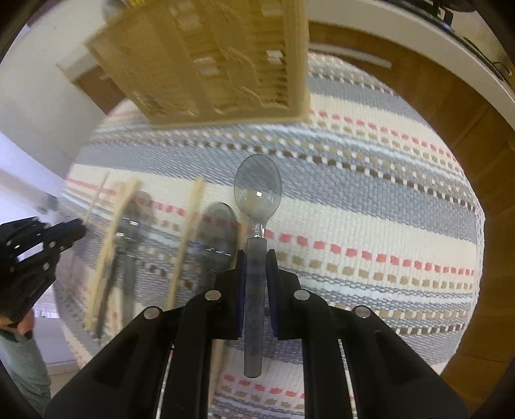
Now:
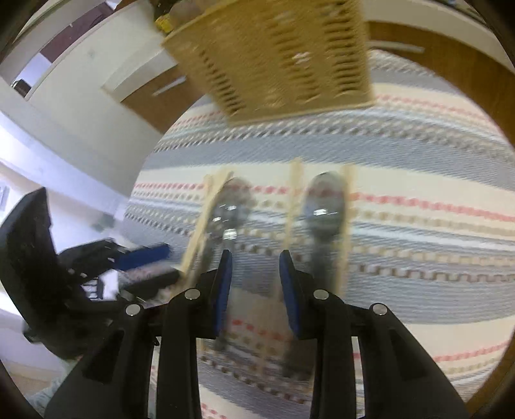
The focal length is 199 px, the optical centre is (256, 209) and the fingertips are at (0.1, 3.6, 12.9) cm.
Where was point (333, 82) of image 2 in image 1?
[257, 93]
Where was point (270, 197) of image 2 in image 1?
[169, 217]
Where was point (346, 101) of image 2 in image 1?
[272, 113]
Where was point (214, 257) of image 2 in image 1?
[120, 269]
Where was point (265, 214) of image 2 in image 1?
[163, 235]
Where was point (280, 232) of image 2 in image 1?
[174, 255]
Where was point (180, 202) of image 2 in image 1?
[95, 206]
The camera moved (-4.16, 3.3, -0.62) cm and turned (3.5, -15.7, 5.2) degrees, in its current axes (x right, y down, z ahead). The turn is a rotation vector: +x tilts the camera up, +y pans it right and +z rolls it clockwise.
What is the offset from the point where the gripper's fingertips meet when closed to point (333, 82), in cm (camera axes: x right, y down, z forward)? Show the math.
Match in image 1: (257, 93)
Lens distortion: too large to triangulate
Depth by eye ≈ 15.1 cm
Right of the camera ≈ 7.3 cm
Down from the camera ≈ -12.1 cm
Offset = (right, down, depth) - fingertips = (7.3, -12.1, 15.1) - (0.1, 3.6, 12.9) = (7.2, -15.7, 2.2) cm
Is that point where the fingertips would close? no
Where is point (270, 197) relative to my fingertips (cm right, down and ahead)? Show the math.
Match in image 1: (169, 217)
Lens distortion: too large to triangulate
Depth by eye ≈ 18.3 cm
Right of the camera = (x - centre x) × depth / focal length = (270 - 256) × 18.3 / 199 = 1.3 cm
Down from the camera = (y - centre y) × depth / focal length = (197 - 209) × 18.3 / 199 = -1.1 cm
Offset = (right, down, depth) - fingertips = (1.3, -1.1, 18.3) - (0.1, 3.6, 12.9) = (1.2, -4.7, 5.4) cm
Is that point where the fingertips would close? no
